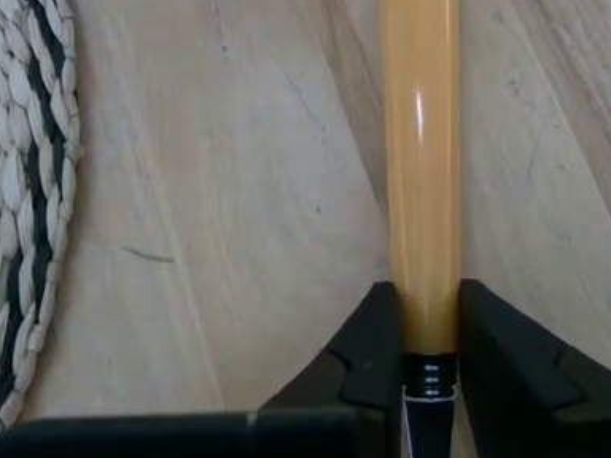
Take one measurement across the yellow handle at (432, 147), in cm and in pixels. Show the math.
Physical span: about 1.5 cm
Edges: (385, 148), (460, 147)
Span in the image = sqrt((460 - 385)^2 + (148 - 147)^2) = 75 px
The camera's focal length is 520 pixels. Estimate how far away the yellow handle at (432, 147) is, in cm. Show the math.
Distance = focal length * physical span / span in the image = 520 * 1.5 / 75 = 10.4 cm
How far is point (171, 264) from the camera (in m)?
0.116
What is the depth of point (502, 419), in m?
0.075
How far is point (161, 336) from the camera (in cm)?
11.4
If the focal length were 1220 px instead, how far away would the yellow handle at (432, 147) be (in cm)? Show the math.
Distance = focal length * physical span / span in the image = 1220 * 1.5 / 75 = 24.4 cm
